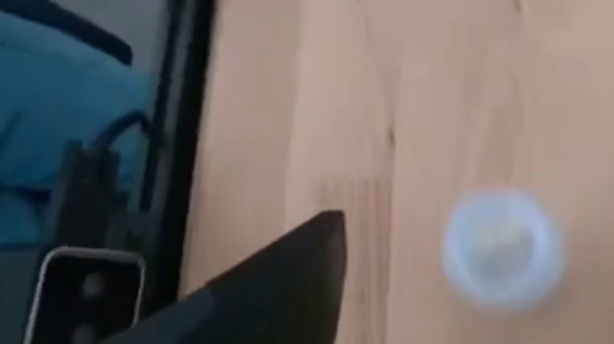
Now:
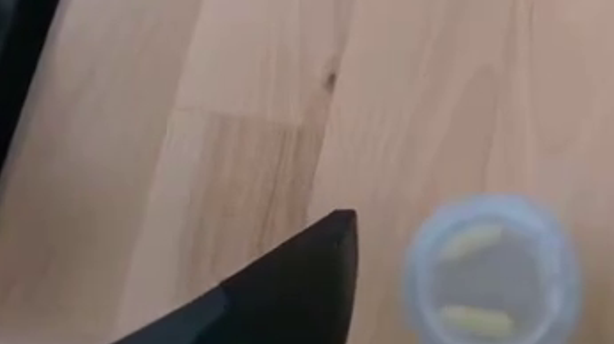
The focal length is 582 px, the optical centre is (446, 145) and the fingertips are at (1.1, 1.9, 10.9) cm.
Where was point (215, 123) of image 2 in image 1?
[317, 186]
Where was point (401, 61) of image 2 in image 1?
[439, 115]
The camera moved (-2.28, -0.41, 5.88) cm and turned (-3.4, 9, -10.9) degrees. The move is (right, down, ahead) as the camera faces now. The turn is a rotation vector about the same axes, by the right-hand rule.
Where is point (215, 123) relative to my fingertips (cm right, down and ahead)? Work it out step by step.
Match in image 1: (317, 186)
Lens distortion: small
Without the rotation = (317, 186) rotated by (3.4, -9, 10.9) degrees = (215, 117)
Shift in y = 117 - 123 = -6 px, too small to triangulate
Depth ≈ 16.7 cm
Right of the camera = (x - centre x) * depth / focal length = (215 - 446) * 16.7 / 582 = -6.6 cm
Down from the camera = (y - centre y) * depth / focal length = (123 - 145) * 16.7 / 582 = -0.6 cm
Offset = (right, down, depth) - fingertips = (-6.6, -0.6, 16.7) - (1.1, 1.9, 10.9) = (-7.7, -2.5, 5.8) cm
If I closed now, would that point be between the fingertips? no
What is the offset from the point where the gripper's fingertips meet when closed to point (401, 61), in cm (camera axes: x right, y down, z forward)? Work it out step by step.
Match in image 1: (439, 115)
Lens distortion: small
Without the rotation = (439, 115) rotated by (3.4, -9, 10.9) degrees = (356, 70)
Shift in x = 356 - 401 = -45 px
Pixels from centre = 356 - 446 = -90 px
Depth = (focal length * move right - pixels from centre * move ahead) / shift = (582 * (-2.28) - (-90) * 5.88) / (-45) = (-1326.96 - (-529.2)) / (-45) = -797.76 / (-45) = 17.7 cm
Right of the camera = (x - centre x) * depth / focal length = (401 - 446) * 17.7 / 582 = -1.4 cm
Down from the camera = (y - centre y) * depth / focal length = (61 - 145) * 17.7 / 582 = -2.6 cm
Offset = (right, down, depth) - fingertips = (-1.4, -2.6, 17.7) - (1.1, 1.9, 10.9) = (-2.5, -4.5, 6.8) cm
If I closed now, would that point be between the fingertips? no
